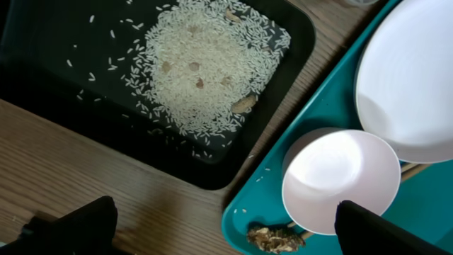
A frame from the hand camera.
<question>how much do we shift the wrist sideways to center the fingers on the white plate near <405, 75>
Answer in centimetres.</question>
<answer>19.0 cm to the right</answer>
<question>how far is the brown food scrap near <248, 102> off the gripper centerline, left or right? Answer in centimetres.</question>
<answer>2.2 cm to the right</answer>
<question>Figure out whether the black tray near <46, 25> lies left or right of the hand.</question>
<answer>Left</answer>
<question>What is the remaining forward travel for the fingers to reach the white plate near <405, 75>? Answer in centimetres.</question>
<answer>17.2 cm</answer>
<question>What's the along-axis gap between the gripper tips and the brown food scrap near <248, 102>? Answer in centimetres.</question>
<answer>15.7 cm</answer>
